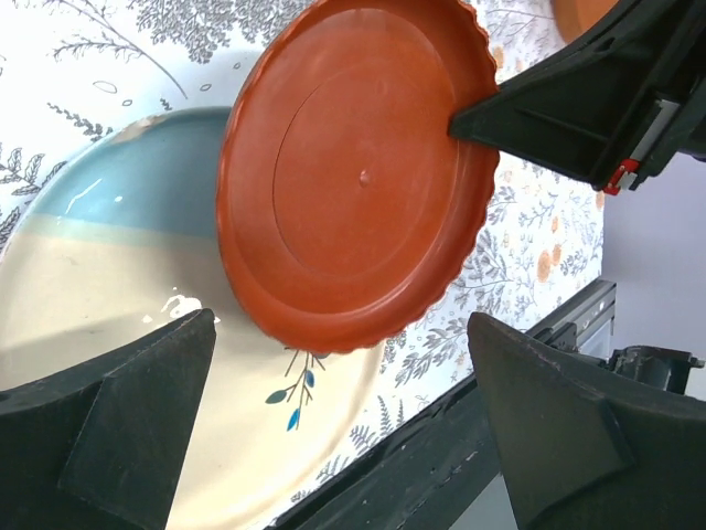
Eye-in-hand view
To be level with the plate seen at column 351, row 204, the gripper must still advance 8.0 centimetres.
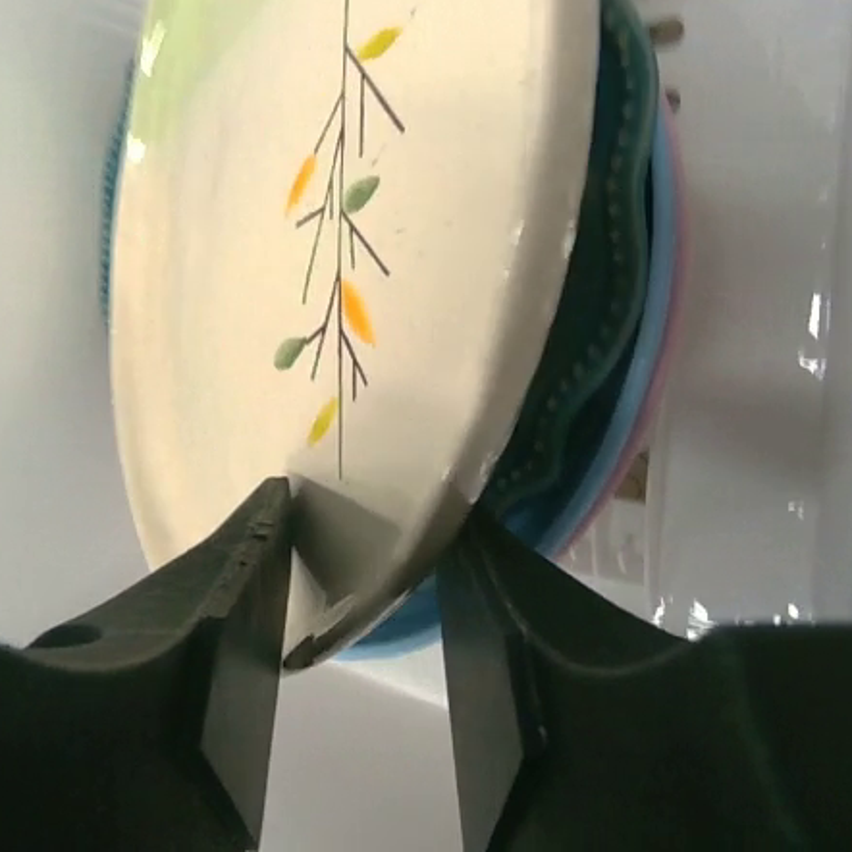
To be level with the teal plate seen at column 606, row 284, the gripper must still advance 2.9 centimetres.
